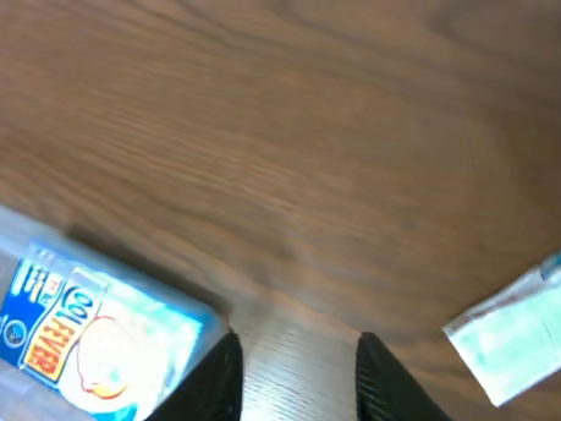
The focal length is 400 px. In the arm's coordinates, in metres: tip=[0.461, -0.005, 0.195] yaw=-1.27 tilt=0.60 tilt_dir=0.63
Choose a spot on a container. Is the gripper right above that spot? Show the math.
Container: at (3, 274)
Where the gripper would land: (360, 302)
Error right in the picture ≈ -0.333 m
Error up in the picture ≈ 0.017 m
Picture right, in the arm's axes = (cos(yaw), sin(yaw)) = (cos(-1.27), sin(-1.27)) = (0.296, -0.955)
Picture up, in the arm's axes = (-sin(yaw), cos(yaw)) = (0.955, 0.296)
Move = error right * picture right + error up * picture up = -0.333 * (0.296, -0.955) + 0.017 * (0.955, 0.296) = (-0.082, 0.323) m
Goal = tip + move = (0.461, -0.005) + (-0.082, 0.323) = (0.379, 0.318) m
Distance to move = sqrt((-0.082)^2 + 0.323^2) = 0.333 m
Lined up (within 0.02 m)? 0.333 >= 0.02, so no
